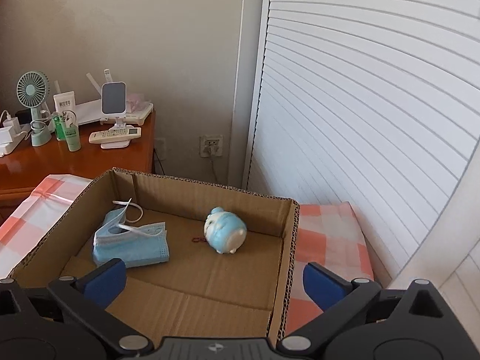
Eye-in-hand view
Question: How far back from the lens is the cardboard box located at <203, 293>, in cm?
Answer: 28.3 cm

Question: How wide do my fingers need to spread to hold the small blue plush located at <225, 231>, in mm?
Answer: 51 mm

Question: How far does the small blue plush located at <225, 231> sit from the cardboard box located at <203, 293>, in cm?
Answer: 7.4 cm

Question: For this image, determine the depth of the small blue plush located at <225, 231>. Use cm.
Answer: 31.0 cm

